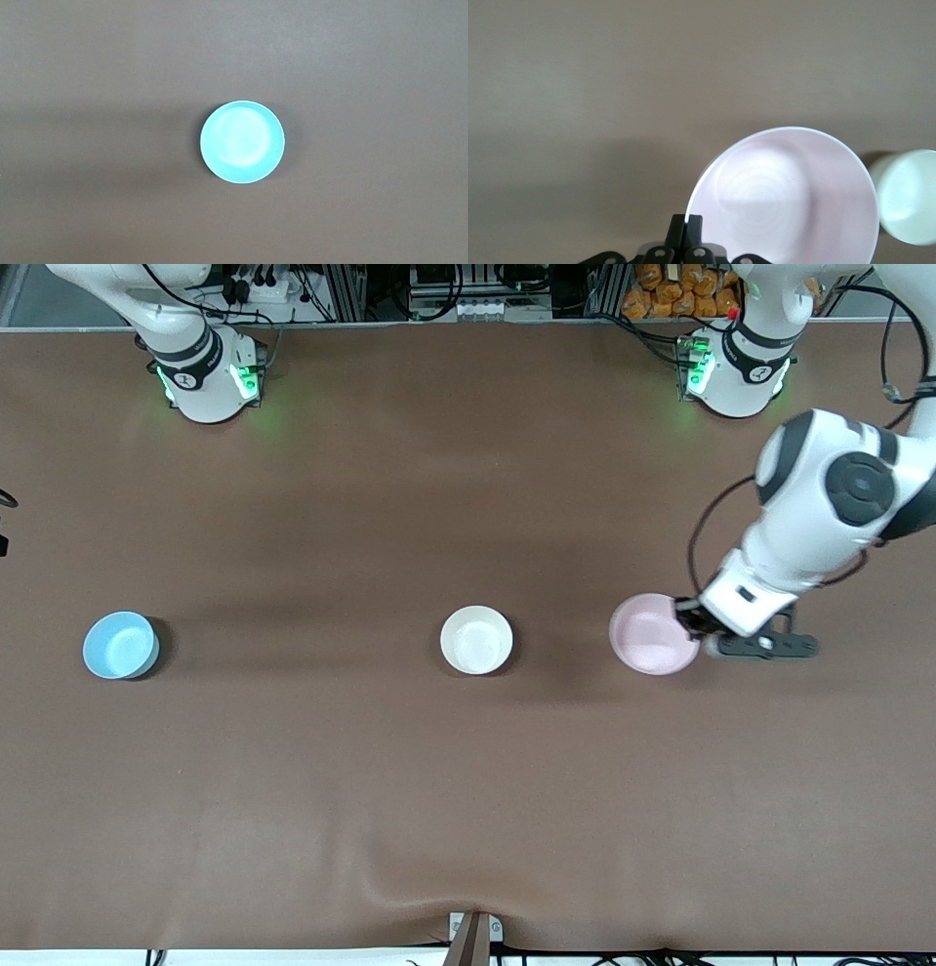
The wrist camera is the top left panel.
**teleop here, will the blue bowl near [242, 143] fit between the pads at 0.3 metres open? True or false?**
true

